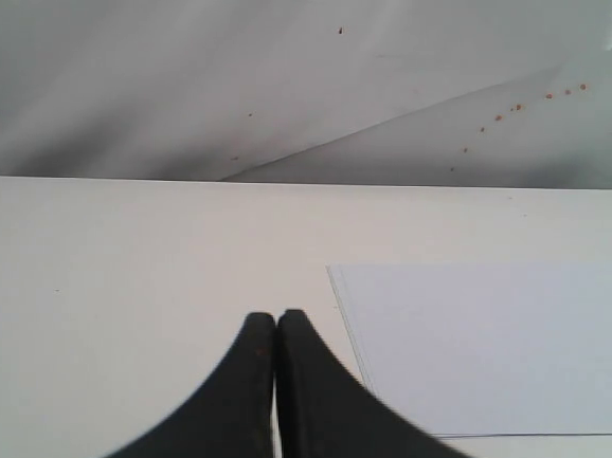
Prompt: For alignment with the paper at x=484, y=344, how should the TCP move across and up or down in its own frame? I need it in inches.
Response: right: 7.0, down: 6.9

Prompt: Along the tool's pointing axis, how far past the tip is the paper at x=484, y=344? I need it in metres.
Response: 0.282

